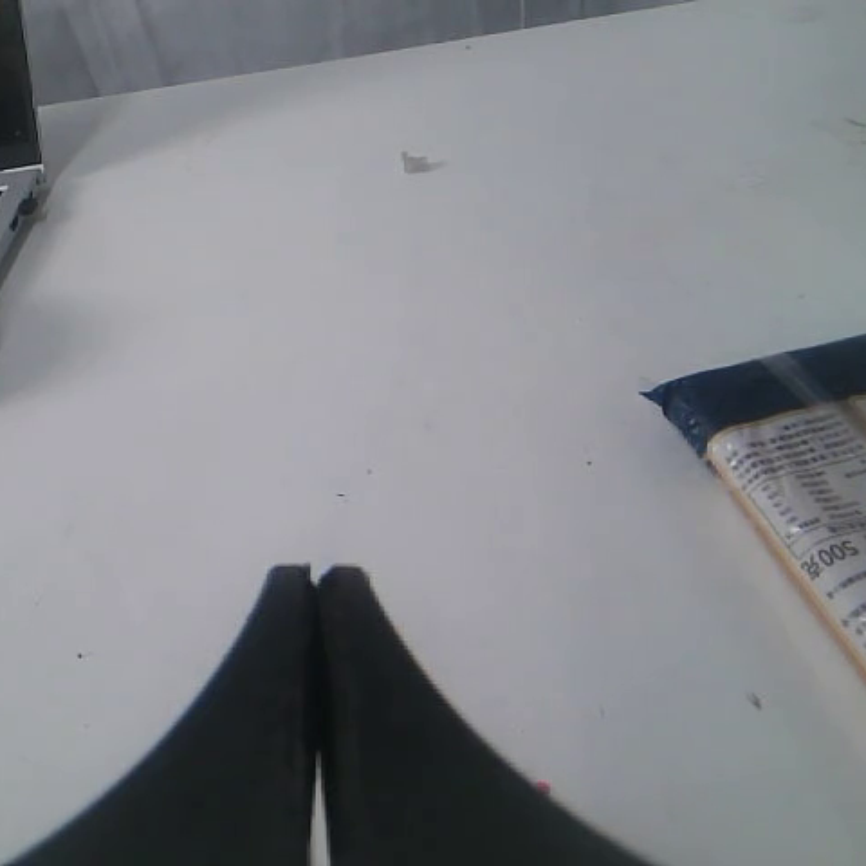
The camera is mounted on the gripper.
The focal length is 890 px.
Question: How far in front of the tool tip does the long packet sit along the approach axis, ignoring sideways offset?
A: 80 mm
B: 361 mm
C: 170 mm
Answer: C

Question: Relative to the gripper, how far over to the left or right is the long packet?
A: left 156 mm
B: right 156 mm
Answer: B

